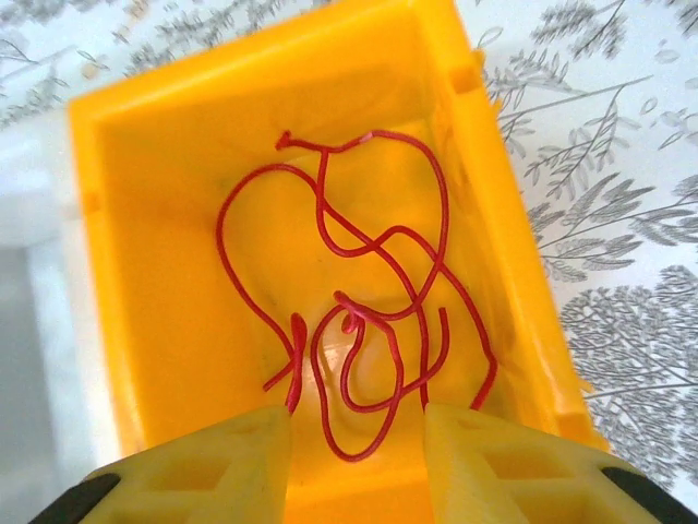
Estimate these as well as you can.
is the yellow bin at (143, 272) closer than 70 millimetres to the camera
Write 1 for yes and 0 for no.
0
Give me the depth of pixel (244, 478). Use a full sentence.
Seen from the camera, pixel (244, 478) lies at a depth of 62 millimetres.
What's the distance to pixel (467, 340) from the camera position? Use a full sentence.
The depth of pixel (467, 340) is 173 millimetres.
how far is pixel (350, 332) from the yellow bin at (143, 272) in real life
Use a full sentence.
The straight-line distance between the yellow bin at (143, 272) and pixel (350, 332) is 87 millimetres.
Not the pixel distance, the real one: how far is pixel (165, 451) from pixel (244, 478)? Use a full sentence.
Measured in 3D, the distance from pixel (165, 451) to pixel (244, 478) is 17 millimetres.
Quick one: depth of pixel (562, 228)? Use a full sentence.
From the lens, pixel (562, 228) is about 172 millimetres away.
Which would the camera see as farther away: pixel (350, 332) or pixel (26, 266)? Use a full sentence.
In this photo, of pixel (350, 332) and pixel (26, 266), the more distant one is pixel (26, 266).
